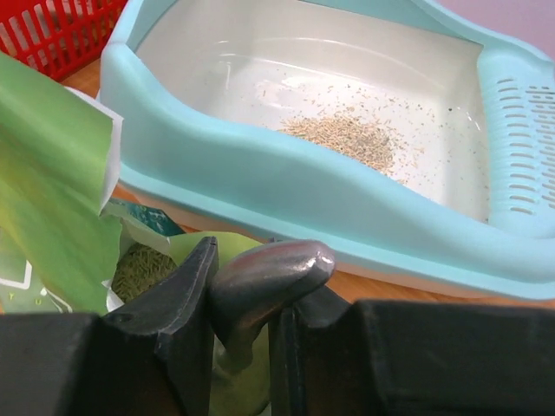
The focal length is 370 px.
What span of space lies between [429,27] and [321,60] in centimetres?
13.8

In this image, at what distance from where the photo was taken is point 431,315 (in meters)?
0.036

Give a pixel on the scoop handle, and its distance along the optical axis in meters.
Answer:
(271, 269), 0.079 meters

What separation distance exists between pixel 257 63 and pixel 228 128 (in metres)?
0.303

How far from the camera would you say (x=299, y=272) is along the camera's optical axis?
76mm

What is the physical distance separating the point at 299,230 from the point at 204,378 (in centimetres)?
20.3

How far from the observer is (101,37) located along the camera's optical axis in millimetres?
470

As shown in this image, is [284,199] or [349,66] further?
[349,66]

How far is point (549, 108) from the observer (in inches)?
16.04

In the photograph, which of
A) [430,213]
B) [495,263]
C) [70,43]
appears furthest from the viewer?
[70,43]

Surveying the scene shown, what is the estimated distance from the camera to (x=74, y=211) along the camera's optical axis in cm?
11.2

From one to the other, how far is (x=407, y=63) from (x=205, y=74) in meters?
0.269

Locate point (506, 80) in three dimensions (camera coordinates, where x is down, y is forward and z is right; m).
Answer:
(-0.140, 0.430, 0.250)

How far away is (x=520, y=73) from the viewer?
429 millimetres

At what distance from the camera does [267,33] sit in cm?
50.2

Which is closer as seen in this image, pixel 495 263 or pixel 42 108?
pixel 42 108

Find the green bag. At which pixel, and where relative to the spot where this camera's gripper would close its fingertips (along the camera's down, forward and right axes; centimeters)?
(23,156), offset (-3.2, -4.9, -5.1)

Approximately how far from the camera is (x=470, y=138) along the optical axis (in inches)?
20.32

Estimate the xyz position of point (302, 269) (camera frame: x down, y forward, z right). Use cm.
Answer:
(1.2, 7.6, 0.5)
